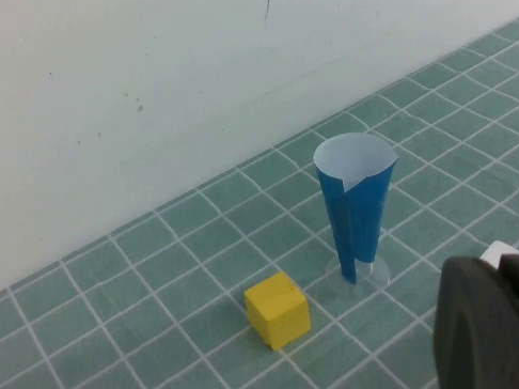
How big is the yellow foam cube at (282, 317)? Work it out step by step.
Actual size: about 4.9 cm
Edges: (261, 282), (294, 337)
Size in pixels = sqrt((294 - 261)^2 + (337 - 282)^2) = 64 px
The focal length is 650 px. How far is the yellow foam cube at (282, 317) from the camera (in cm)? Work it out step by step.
Distance = focal length * actual size / size in pixels = 650 * 4.9 / 64 = 49.8 cm
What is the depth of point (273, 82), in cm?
69.4
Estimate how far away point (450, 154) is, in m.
0.680
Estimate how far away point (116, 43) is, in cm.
56.3
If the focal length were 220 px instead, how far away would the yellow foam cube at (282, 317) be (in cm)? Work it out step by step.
Distance = focal length * actual size / size in pixels = 220 * 4.9 / 64 = 16.8 cm
